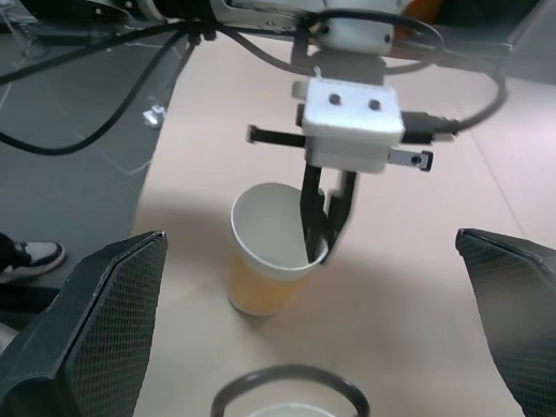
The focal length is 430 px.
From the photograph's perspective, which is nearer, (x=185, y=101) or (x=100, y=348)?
(x=100, y=348)

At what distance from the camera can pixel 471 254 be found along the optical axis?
97mm

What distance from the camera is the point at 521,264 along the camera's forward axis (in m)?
0.079

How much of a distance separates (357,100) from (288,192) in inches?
3.49

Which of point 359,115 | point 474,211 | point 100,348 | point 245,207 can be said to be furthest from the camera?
point 474,211

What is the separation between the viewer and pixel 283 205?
295mm

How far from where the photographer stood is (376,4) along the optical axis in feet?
0.748

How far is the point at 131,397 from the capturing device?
0.078 meters

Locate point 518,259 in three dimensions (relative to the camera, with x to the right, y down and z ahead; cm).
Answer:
(4.5, 1.0, 7.9)

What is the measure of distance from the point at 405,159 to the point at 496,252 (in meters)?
0.155

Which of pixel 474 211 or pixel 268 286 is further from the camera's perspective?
pixel 474 211

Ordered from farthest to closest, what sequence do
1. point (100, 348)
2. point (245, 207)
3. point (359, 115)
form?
1. point (245, 207)
2. point (359, 115)
3. point (100, 348)

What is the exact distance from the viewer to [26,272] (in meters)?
1.186

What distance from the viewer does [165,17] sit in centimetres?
26.0

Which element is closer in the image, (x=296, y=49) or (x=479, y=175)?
(x=296, y=49)

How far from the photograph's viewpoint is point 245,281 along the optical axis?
0.293 meters

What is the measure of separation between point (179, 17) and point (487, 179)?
40.8cm

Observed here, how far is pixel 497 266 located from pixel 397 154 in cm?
15.2

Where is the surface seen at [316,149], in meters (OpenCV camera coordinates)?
(0.020, -0.031, 0.227)

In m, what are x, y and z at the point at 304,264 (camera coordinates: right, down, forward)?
(0.019, 0.040, 0.302)

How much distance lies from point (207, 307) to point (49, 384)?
281 millimetres

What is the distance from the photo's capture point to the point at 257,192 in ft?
0.931

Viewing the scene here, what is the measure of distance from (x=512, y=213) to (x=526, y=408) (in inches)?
17.77
